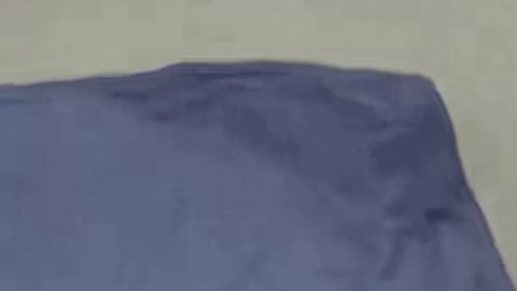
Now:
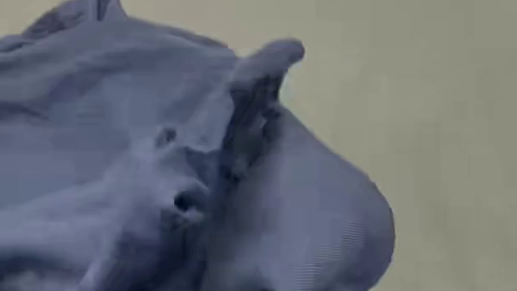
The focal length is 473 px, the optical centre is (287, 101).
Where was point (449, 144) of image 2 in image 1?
out of view
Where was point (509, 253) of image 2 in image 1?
out of view
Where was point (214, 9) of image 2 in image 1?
hidden
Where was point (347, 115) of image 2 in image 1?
[477, 177]
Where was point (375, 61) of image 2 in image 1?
[493, 145]
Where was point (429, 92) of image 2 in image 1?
out of view
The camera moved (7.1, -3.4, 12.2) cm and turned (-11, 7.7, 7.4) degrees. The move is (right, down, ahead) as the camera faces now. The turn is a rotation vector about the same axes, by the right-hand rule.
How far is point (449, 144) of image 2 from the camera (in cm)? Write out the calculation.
In image 1: out of view, so can't triangulate
Estimated depth ≈ 22.7 cm
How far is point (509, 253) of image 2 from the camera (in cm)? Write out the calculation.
In image 1: out of view, so can't triangulate
Estimated depth ≈ 17.7 cm
